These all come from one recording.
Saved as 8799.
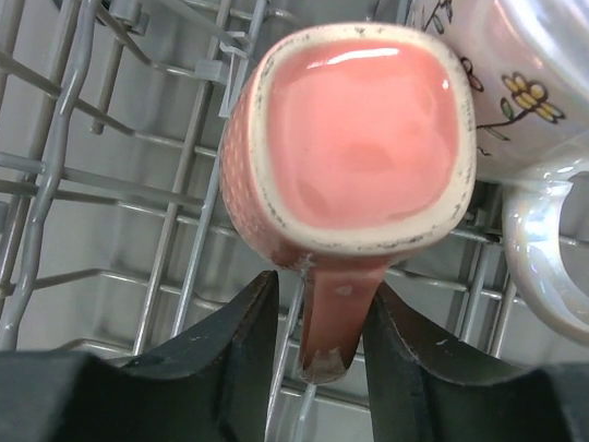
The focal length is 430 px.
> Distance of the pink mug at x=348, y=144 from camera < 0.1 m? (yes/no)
yes
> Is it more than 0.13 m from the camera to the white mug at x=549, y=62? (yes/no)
no
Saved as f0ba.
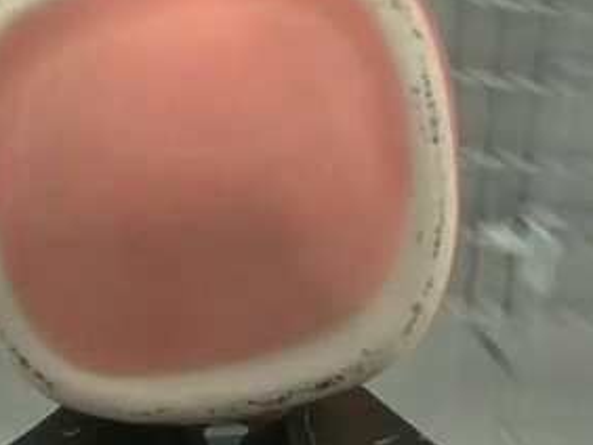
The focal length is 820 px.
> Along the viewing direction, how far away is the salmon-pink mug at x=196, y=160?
roughly 0.07 m
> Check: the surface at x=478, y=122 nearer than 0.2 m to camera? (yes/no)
no
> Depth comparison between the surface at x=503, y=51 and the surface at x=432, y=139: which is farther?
the surface at x=503, y=51
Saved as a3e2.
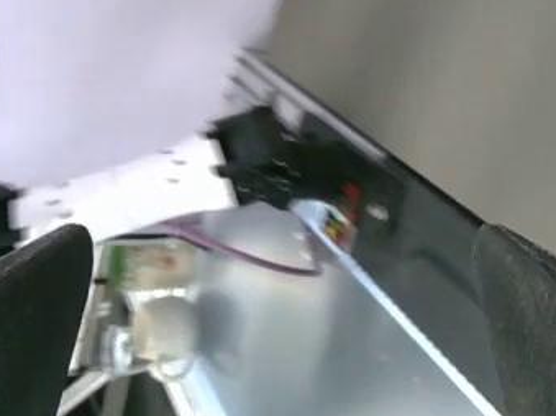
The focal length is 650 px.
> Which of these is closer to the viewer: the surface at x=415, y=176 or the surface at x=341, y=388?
the surface at x=415, y=176
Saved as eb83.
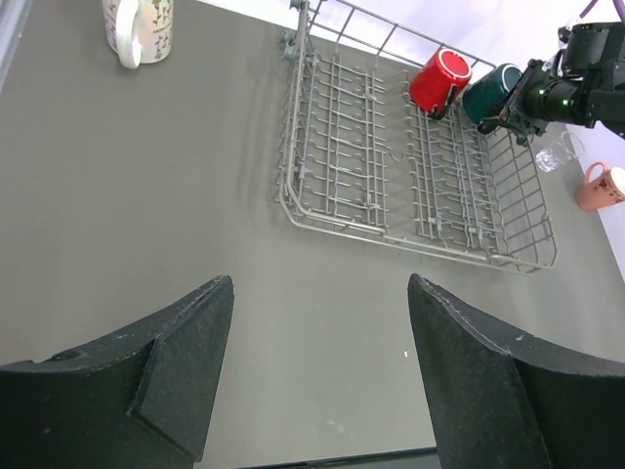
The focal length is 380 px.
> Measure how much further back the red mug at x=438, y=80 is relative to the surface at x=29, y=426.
roughly 0.64 m
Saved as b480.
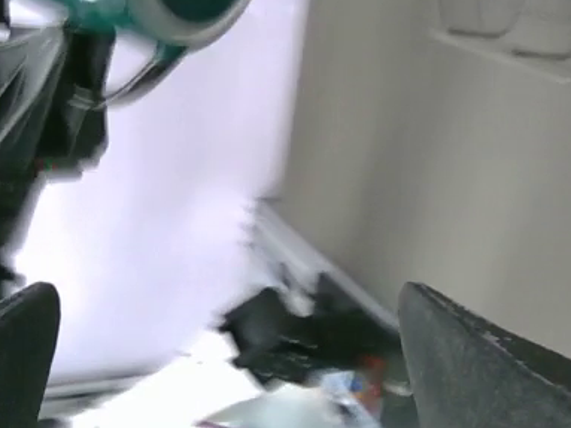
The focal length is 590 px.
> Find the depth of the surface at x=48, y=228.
roughly 0.76 m
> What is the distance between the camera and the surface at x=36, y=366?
roughly 0.13 m
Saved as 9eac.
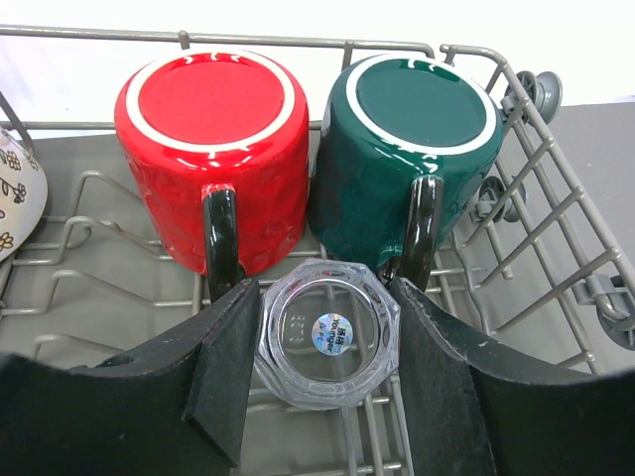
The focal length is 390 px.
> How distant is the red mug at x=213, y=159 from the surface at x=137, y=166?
roughly 0.04 m
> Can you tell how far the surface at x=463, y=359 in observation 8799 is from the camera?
roughly 0.07 m
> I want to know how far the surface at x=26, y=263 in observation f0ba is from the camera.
roughly 0.08 m
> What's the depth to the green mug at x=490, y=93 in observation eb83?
roughly 0.67 m
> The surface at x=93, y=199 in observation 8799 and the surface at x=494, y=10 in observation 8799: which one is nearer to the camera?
the surface at x=494, y=10 in observation 8799
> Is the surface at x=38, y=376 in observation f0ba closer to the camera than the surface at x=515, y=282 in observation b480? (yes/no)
yes
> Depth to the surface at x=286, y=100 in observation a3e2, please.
roughly 0.80 m
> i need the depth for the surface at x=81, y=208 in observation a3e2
roughly 0.58 m
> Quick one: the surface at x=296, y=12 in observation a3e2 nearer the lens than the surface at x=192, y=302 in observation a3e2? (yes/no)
yes
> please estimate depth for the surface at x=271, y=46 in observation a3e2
roughly 0.85 m
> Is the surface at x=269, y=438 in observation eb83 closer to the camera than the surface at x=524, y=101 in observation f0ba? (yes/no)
no
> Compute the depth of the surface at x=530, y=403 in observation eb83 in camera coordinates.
roughly 0.06 m
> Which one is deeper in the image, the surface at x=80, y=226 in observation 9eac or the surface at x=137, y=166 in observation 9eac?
the surface at x=80, y=226 in observation 9eac
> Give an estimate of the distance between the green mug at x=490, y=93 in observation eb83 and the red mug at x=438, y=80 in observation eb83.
roughly 0.09 m
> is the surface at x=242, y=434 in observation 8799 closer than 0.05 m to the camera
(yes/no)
no
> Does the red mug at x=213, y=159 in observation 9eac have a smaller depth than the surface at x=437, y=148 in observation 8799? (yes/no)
no
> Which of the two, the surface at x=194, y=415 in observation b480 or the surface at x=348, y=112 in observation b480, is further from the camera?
the surface at x=348, y=112 in observation b480
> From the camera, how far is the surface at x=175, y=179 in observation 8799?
roughly 0.17 m
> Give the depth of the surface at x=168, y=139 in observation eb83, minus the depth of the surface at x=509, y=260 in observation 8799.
0.39 m
